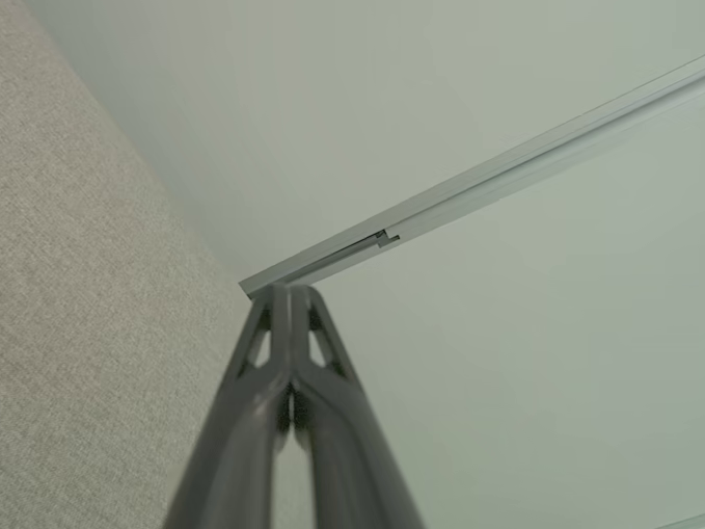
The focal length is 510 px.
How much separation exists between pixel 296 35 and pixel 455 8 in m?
0.165

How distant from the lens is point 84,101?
1.053 feet

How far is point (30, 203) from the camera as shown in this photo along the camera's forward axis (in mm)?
233

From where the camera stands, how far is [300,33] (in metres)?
0.526

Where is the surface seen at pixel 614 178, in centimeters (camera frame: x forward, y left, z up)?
(63.5, -31.0, 10.3)

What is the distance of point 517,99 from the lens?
0.568 m

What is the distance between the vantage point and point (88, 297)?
9.62 inches

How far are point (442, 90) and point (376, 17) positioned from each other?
0.352ft

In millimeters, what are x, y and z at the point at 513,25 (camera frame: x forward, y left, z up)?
(524, -165, 245)

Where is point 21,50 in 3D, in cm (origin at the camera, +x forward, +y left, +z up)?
(27.9, 19.9, 12.9)

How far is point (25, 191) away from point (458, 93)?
455 mm

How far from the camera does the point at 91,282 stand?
0.252 m

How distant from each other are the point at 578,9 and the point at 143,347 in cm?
52.1

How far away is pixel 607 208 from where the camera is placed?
0.652 m

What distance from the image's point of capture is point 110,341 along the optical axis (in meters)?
0.246

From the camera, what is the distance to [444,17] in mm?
521

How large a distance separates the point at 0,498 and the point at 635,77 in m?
0.646
